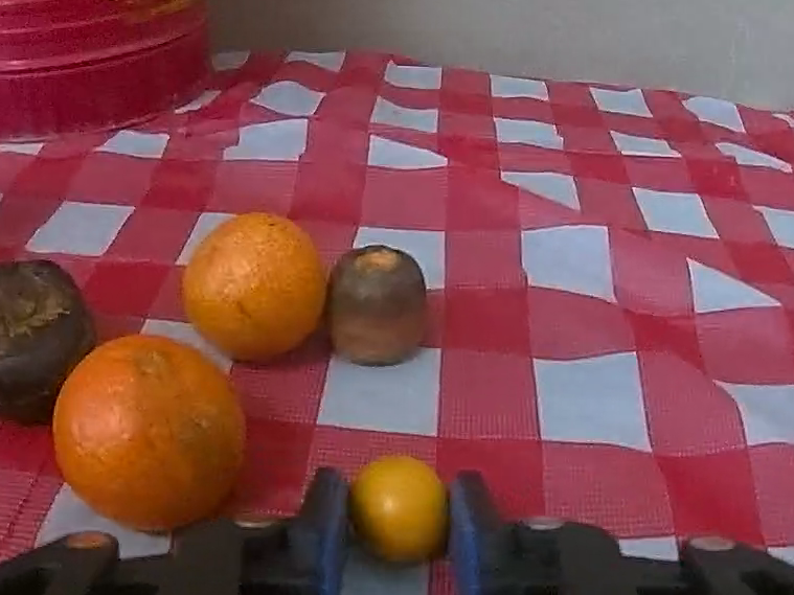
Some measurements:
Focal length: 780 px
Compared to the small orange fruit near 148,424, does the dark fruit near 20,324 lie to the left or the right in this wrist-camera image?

left

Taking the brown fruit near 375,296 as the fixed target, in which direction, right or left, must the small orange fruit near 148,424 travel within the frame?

right

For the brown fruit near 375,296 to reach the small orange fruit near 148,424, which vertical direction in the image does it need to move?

down

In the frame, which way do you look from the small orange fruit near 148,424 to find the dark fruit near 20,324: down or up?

up

